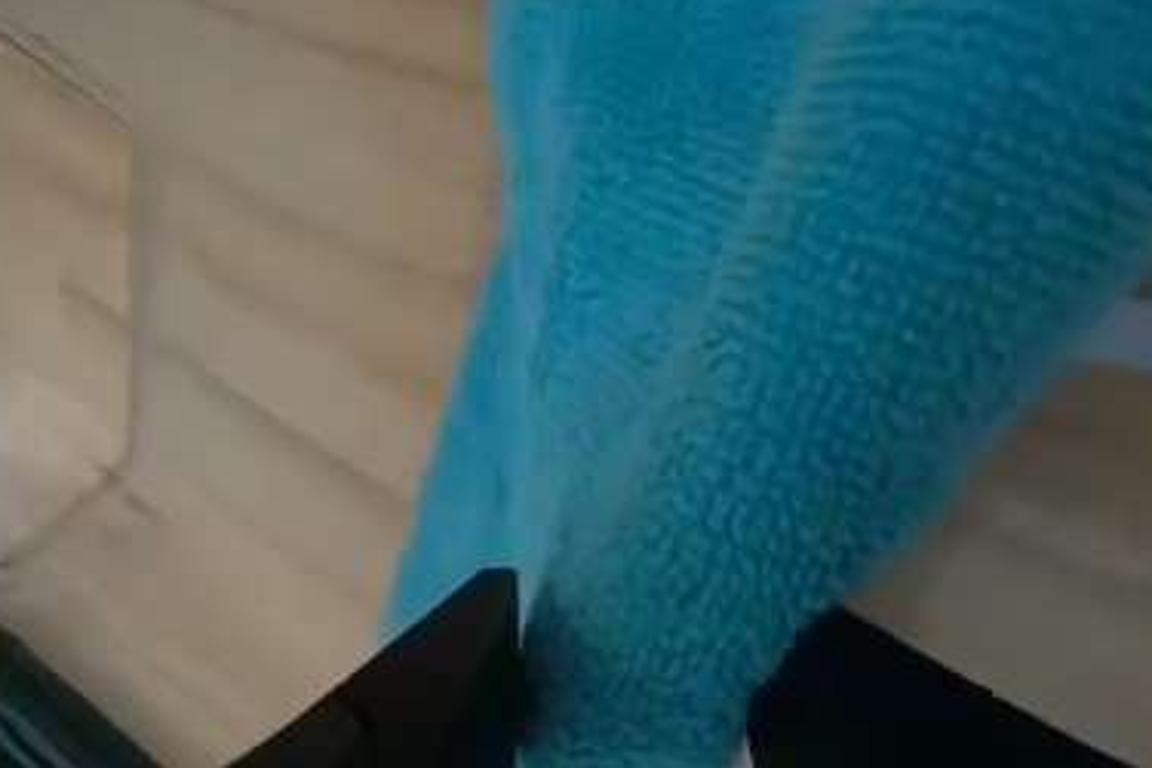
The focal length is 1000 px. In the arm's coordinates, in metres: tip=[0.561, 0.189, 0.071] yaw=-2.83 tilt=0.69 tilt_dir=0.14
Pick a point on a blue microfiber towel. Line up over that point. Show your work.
Blue microfiber towel: pixel (800, 287)
Spot straight below the gripper: (649, 621)
Gap right in the image ≈ 0.020 m
Gap up in the image ≈ 0.038 m
Image right, in the arm's axes = (cos(yaw), sin(yaw)) = (cos(-2.83), sin(-2.83)) = (-0.952, -0.307)
Image up, in the arm's axes = (-sin(yaw), cos(yaw)) = (0.307, -0.952)
Move = gap right * image right + gap up * image up = 0.020 * (-0.952, -0.307) + 0.038 * (0.307, -0.952) = (-0.007, -0.042) m
Target = tip + move = (0.561, 0.189) + (-0.007, -0.042) = (0.554, 0.147) m
Distance to move = sqrt((-0.007)^2 + (-0.042)^2) = 0.043 m
Already lined up (within 0.02 m)? 0.043 >= 0.02, so no
